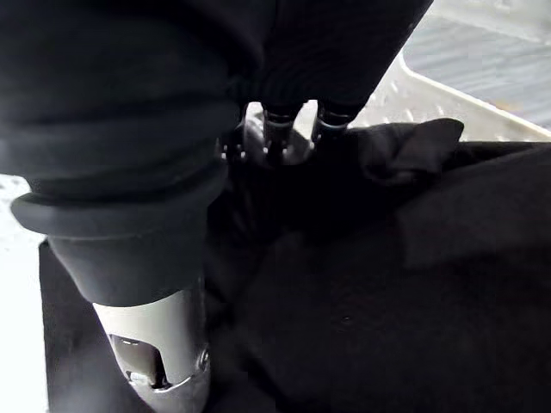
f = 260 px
- How much farther than the surface at (161, 270) is the surface at (281, 140) from the camera? Tell me briefly.
- About 7.5 cm.
- Figure out whether the surface at (258, 350) or the surface at (142, 349) is nearer the camera. Answer in a sentence.
- The surface at (142, 349) sits closer.
- From this vantage point, how far off is the surface at (154, 360)? Tell me briefly.
- Looks like 6.9 cm.
- What's the distance between the surface at (258, 350) and the surface at (95, 231)? Tell me briefly.
- Just about 7.8 cm.
- How far away does the surface at (126, 360) sit from the point where this was shot? Tell me briefly.
- Roughly 6.9 cm from the viewpoint.
